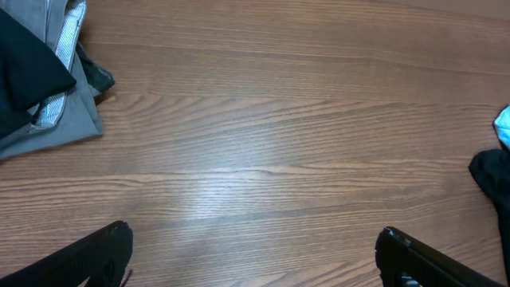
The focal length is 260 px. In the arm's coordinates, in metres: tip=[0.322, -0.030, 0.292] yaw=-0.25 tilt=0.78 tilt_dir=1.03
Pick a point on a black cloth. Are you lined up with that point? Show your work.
Black cloth: at (36, 78)
Spot straight below the gripper: (198, 222)
Gap right in the image: about -0.196 m
Gap up in the image: about 0.155 m
Image right, in the arm's axes = (cos(yaw), sin(yaw)) = (cos(-0.25), sin(-0.25)) = (0.969, -0.247)
Image up, in the arm's axes = (-sin(yaw), cos(yaw)) = (0.247, 0.969)
Move = gap right * image right + gap up * image up = -0.196 * (0.969, -0.247) + 0.155 * (0.247, 0.969) = (-0.152, 0.199) m
Target = tip + move = (0.322, -0.030) + (-0.152, 0.199) = (0.170, 0.169) m
Distance to move = sqrt((-0.152)^2 + 0.199^2) = 0.250 m
Lined up (within 0.02 m)? 0.250 >= 0.02, so no
